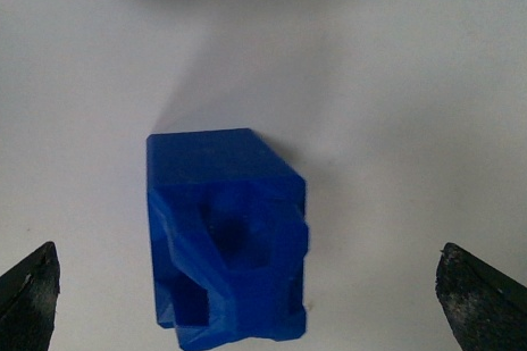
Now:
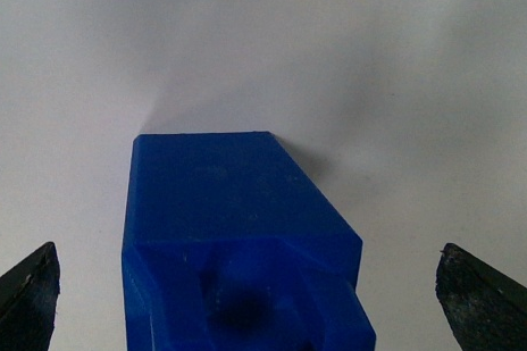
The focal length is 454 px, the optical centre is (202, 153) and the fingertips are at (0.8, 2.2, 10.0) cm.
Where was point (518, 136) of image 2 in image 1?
[446, 124]
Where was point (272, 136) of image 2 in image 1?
[251, 131]
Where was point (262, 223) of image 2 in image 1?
[237, 173]
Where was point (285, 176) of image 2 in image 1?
[258, 151]
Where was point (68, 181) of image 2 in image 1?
[97, 171]
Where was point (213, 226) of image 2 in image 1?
[205, 175]
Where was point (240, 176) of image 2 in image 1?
[225, 152]
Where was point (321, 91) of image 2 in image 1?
[288, 95]
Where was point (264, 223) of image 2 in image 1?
[238, 173]
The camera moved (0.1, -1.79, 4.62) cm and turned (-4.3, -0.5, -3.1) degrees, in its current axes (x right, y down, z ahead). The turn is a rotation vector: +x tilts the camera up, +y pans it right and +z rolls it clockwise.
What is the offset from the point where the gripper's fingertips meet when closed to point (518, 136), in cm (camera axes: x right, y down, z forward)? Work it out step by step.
Same point in image 1: (446, 124)
Lens distortion: small
Corrected for the turn = (446, 124) rotated by (4.3, 0.5, 3.1) degrees = (455, 103)
Disparity in x = 455 - 518 = -63 px
Pixels from centre = 455 - 202 = 253 px
Depth = (focal length * move right - pixels from centre * move ahead) / disparity = (454 * 0.1 - 253 * 4.62) / (-63) = (45.4 - 1168.86) / (-63) = -1123.46 / (-63) = 17.8 cm
Right of the camera ~ 12.6 cm
Down from the camera ~ -0.6 cm
From the fingertips = (right, down, depth) - fingertips = (12.6, -0.6, 17.8) - (0.8, 2.2, 10.0) = (11.8, -2.8, 7.8) cm
Between the fingers? no
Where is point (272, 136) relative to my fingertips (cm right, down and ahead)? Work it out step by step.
Same point in image 1: (251, 131)
Lens distortion: small
Corrected for the turn = (251, 131) rotated by (4.3, 0.5, 3.1) degrees = (257, 99)
Disparity in y = 99 - 136 = -37 px
Pixels from centre = 99 - 153 = -54 px
Depth = (focal length * move down - pixels from centre * move ahead) / disparity = (454 * (-1.79) - (-54) * 4.62) / (-37) = (-812.66 - (-249.48)) / (-37) = -563.18 / (-37) = 15.2 cm
Right of the camera = (x - centre x) * depth / focal length = (272 - 202) * 15.2 / 454 = 2.3 cm
Down from the camera = (y - centre y) * depth / focal length = (136 - 153) * 15.2 / 454 = -0.6 cm
From the fingertips = (right, down, depth) - fingertips = (2.3, -0.6, 15.2) - (0.8, 2.2, 10.0) = (1.5, -2.8, 5.2) cm
Between the fingers? no
